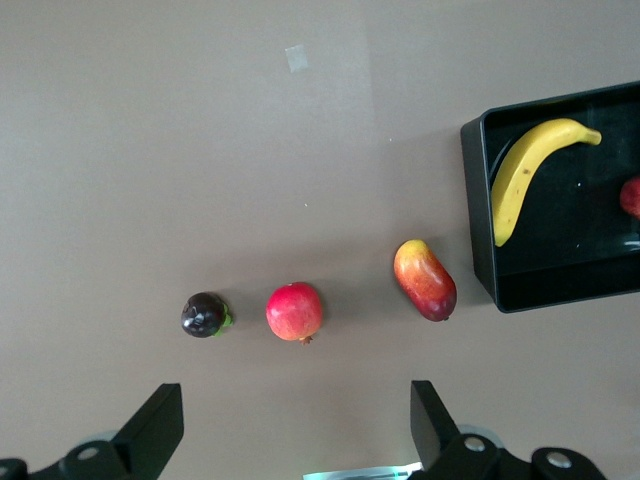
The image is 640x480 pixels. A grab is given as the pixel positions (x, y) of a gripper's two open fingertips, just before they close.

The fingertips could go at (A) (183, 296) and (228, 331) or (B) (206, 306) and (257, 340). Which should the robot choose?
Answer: A

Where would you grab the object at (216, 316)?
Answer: [[182, 295], [230, 330]]

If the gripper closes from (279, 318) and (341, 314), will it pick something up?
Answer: No

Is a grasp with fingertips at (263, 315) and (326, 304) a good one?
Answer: Yes

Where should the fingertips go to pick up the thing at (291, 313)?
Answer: [[263, 302], [326, 317]]

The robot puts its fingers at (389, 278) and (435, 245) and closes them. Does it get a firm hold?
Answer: Yes

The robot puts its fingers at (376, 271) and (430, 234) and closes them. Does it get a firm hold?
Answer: No

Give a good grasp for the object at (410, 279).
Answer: [[399, 295], [449, 263]]

